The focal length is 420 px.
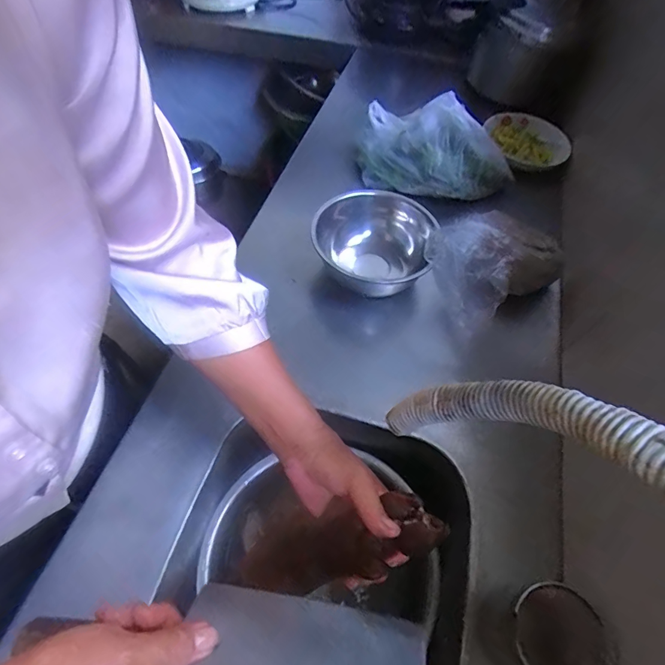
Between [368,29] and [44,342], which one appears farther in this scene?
[368,29]

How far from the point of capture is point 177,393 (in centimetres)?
51.0

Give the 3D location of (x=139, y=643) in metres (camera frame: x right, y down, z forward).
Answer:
(-0.114, 0.183, 0.246)

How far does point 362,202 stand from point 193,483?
0.47 metres

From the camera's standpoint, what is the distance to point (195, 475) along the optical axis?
492mm

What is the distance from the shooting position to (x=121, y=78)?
230 millimetres

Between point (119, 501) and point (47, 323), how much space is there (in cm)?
32.7

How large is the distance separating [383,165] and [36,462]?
0.68 metres

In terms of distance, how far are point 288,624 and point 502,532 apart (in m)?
0.28

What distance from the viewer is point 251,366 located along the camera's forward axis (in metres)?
0.38

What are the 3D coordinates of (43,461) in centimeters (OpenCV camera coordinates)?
(-17.8, 8.0, 25.8)

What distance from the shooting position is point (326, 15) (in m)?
1.23

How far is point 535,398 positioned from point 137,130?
0.914ft

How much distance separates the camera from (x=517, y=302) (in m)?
0.56

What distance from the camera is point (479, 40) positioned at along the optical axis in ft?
3.25

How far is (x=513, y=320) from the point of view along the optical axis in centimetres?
56.3

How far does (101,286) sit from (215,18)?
136.0 centimetres

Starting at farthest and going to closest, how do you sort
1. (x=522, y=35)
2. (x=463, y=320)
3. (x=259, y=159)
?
1. (x=259, y=159)
2. (x=522, y=35)
3. (x=463, y=320)

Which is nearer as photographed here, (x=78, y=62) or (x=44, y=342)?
(x=78, y=62)

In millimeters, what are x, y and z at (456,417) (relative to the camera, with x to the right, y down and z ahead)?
(76, 52, 257)

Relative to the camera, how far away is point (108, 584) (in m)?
0.45

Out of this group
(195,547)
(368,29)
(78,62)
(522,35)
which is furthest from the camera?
(368,29)
